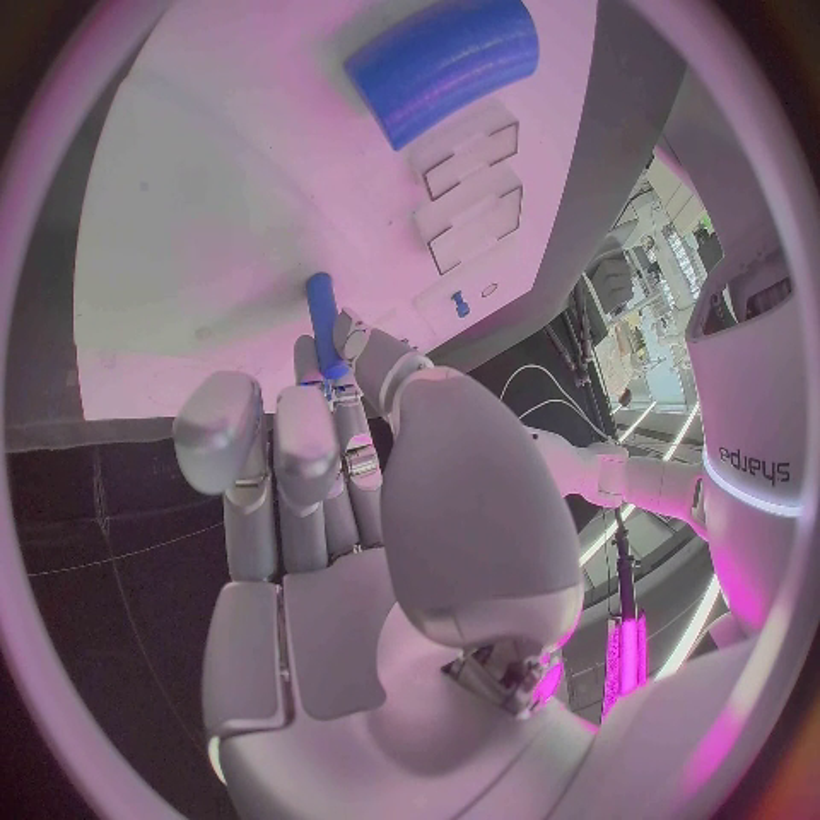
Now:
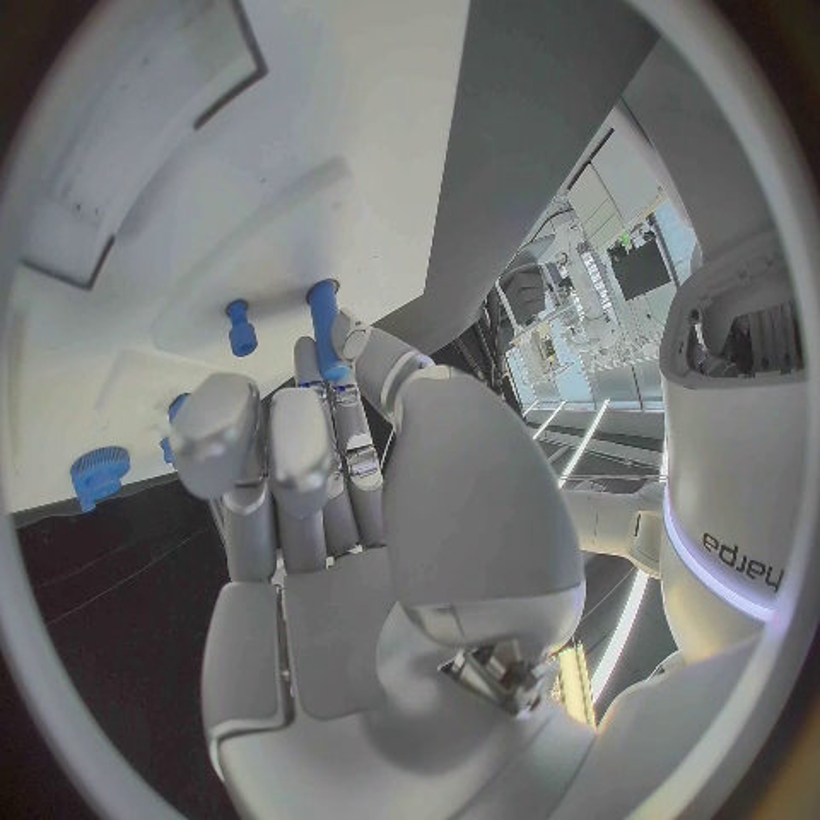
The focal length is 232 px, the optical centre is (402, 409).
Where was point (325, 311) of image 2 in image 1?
moved
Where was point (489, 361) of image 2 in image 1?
[577, 349]
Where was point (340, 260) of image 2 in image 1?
[497, 272]
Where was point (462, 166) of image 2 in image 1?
[557, 222]
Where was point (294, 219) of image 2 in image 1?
[489, 256]
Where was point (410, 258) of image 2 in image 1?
[527, 269]
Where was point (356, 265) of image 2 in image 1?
[502, 274]
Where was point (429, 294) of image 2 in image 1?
[533, 289]
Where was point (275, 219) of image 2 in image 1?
[483, 256]
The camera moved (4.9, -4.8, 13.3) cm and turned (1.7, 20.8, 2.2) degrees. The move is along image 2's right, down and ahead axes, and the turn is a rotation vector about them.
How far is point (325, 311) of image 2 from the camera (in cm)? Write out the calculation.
Match in image 1: it moved, so can't triangulate
Depth by eye ≈ 12.0 cm
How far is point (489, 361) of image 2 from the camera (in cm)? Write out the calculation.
Match in image 1: (577, 349)
Lens distortion: too large to triangulate
Depth by eye ≈ 70.5 cm
